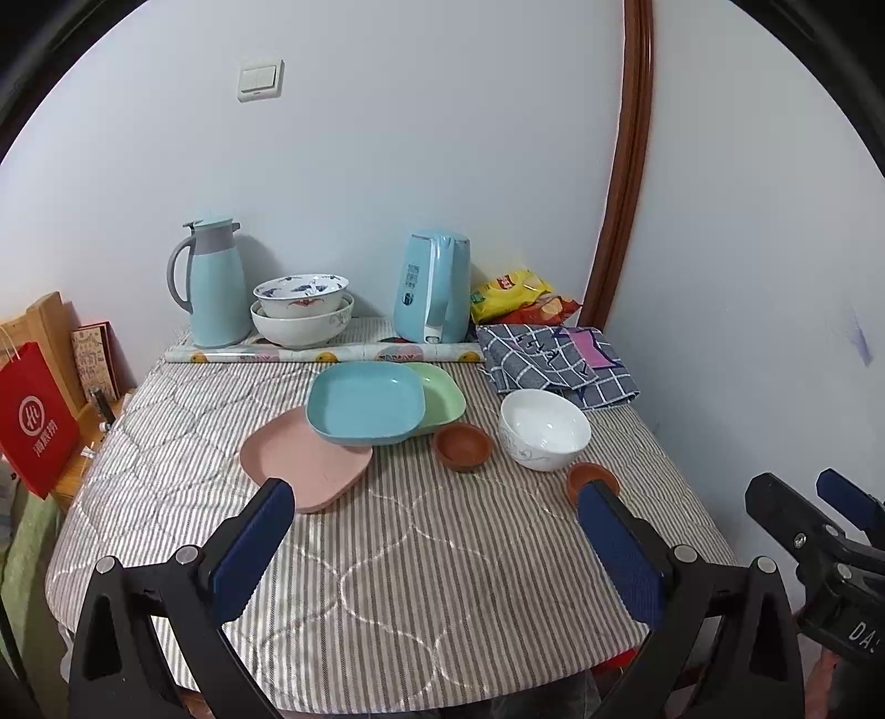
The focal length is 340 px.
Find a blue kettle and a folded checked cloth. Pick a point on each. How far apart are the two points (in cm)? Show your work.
Blue kettle: pixel (435, 288), depth ~ 51.2 cm
Folded checked cloth: pixel (553, 357), depth ~ 57.2 cm
Difference across the image ~ 23.1 cm
Depth difference = 57.2 - 51.2 = 6.0 cm
Straight-line distance = sqrt(difference across the image**2 + depth difference**2) = sqrt(23.1**2 + 6.0**2) = 23.9 cm
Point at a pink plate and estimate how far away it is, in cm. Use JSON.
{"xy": [305, 462], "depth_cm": 37.4}
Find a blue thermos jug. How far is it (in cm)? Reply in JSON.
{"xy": [213, 282], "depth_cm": 48.9}
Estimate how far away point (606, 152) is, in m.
0.590
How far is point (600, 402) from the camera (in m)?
0.538
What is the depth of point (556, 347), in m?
0.582
